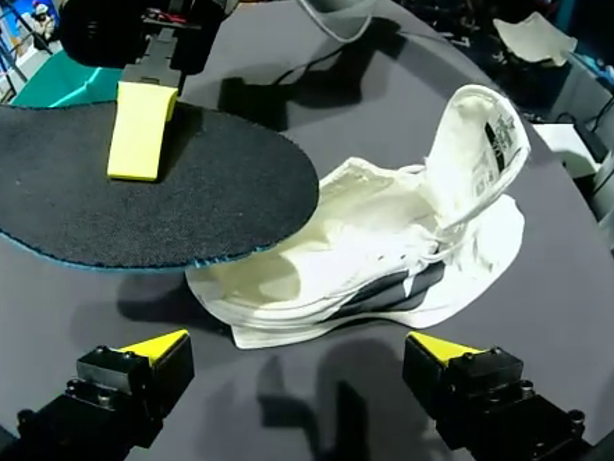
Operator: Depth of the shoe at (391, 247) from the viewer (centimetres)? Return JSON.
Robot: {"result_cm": 15.8}
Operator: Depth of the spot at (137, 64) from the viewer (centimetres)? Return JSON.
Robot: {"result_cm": 9.9}
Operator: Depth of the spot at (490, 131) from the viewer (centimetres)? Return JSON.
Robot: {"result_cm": 13.4}
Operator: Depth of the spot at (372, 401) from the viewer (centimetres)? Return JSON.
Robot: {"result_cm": 20.5}
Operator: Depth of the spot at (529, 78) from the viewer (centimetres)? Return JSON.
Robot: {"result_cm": 163.7}
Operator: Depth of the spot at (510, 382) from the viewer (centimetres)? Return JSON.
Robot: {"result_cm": 6.1}
